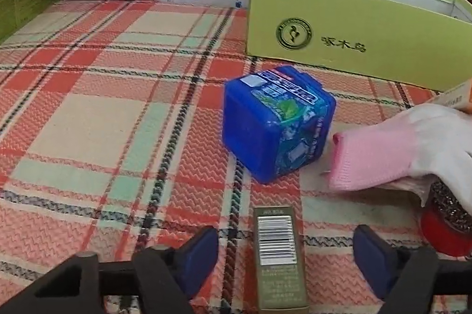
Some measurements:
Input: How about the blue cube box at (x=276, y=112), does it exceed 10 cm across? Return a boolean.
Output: false
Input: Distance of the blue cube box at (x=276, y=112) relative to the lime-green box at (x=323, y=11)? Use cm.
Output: 16
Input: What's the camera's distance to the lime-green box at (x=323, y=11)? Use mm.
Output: 313
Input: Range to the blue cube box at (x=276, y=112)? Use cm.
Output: 20
